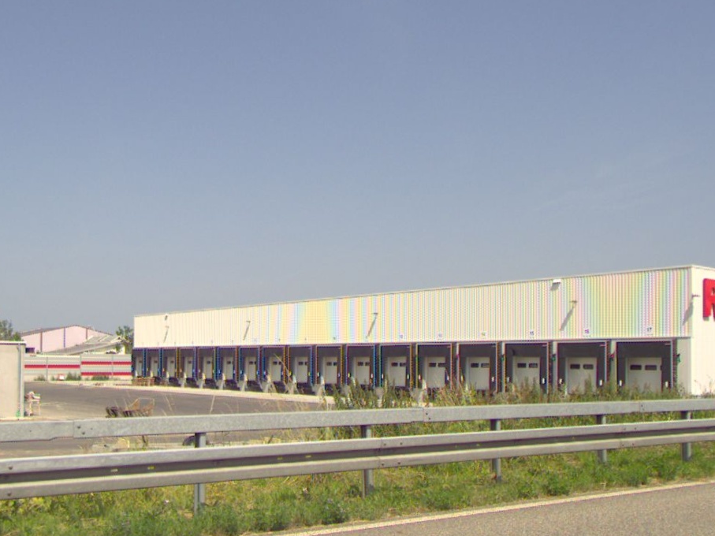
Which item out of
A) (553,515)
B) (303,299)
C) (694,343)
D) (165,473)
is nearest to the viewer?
(165,473)

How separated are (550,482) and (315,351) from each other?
209 ft

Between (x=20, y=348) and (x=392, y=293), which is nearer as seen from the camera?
(x=20, y=348)

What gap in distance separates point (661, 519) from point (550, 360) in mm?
49819

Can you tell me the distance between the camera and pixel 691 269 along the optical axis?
2009 inches

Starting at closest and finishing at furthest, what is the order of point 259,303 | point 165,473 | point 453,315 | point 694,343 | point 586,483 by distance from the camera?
point 165,473 → point 586,483 → point 694,343 → point 453,315 → point 259,303

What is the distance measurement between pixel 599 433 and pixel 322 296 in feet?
206

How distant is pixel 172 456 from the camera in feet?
21.0

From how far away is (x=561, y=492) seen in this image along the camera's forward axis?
8.40m

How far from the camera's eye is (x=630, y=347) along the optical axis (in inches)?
2040

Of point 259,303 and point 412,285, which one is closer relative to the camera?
point 412,285

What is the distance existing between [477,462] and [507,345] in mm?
47222

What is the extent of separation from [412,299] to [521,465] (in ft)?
179

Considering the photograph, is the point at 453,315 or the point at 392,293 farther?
the point at 392,293

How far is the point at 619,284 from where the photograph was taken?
53.3 metres

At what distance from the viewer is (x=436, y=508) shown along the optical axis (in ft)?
23.6

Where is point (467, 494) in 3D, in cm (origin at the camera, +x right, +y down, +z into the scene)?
(108, 219, 795)

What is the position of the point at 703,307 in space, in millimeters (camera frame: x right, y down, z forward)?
(20514, 2520, 51789)

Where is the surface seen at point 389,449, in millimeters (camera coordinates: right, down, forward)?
(320, 1781, 7974)

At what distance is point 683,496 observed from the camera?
838cm

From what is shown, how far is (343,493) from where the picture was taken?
24.4 ft

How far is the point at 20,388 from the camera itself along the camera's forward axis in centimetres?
3828

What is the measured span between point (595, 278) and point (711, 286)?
634 cm
